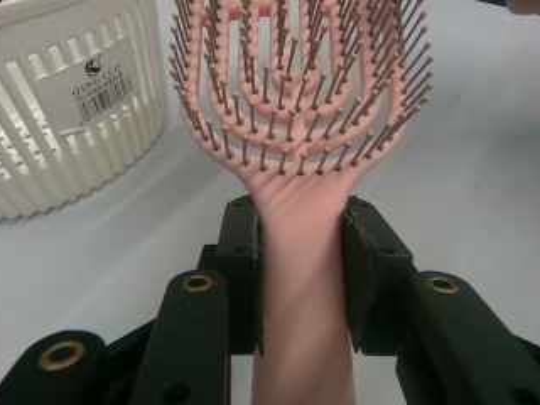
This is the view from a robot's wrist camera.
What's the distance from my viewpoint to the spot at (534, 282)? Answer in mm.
182 mm

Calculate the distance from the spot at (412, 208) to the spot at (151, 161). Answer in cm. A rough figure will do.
16 cm

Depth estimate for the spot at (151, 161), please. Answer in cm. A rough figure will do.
22 cm

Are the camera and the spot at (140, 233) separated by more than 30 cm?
no

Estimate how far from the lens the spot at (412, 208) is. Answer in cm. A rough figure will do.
21 cm

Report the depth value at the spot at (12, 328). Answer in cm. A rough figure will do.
15 cm

